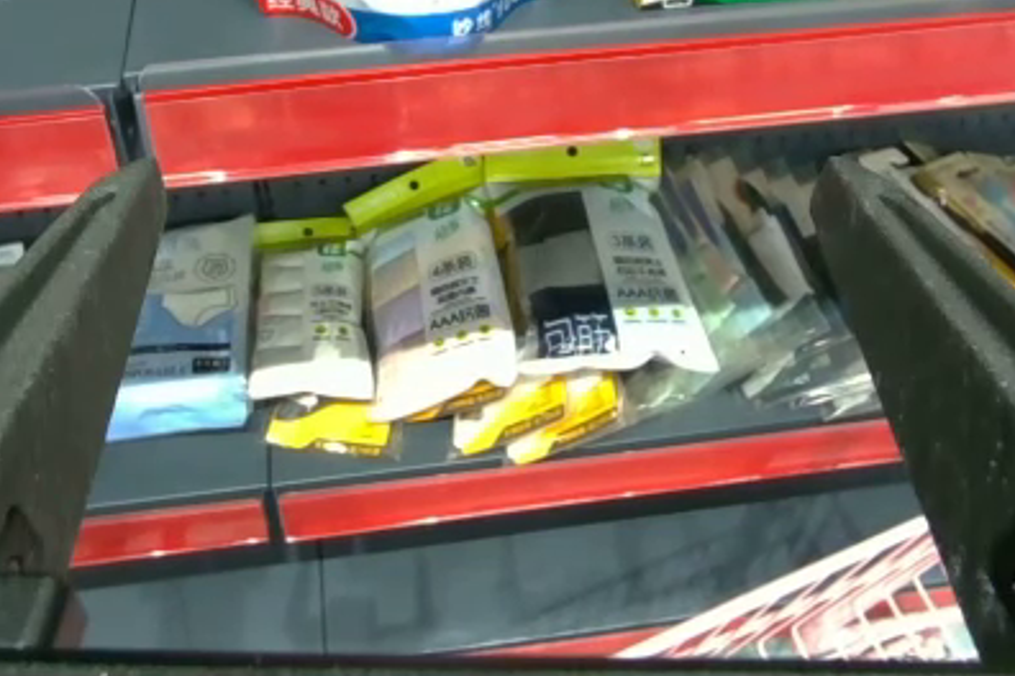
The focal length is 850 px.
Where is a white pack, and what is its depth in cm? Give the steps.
Position in the image: (311, 359)
Edges: (257, 311), (360, 311)
Size in pixels = 360 - 257 = 103 px
Physical size ~ 8.6 cm
Distance = focal length * physical size / size in pixels = 850 * 8.6 / 103 = 71.0 cm
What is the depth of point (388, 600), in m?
0.836
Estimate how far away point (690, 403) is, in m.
0.712
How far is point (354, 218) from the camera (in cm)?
77.2
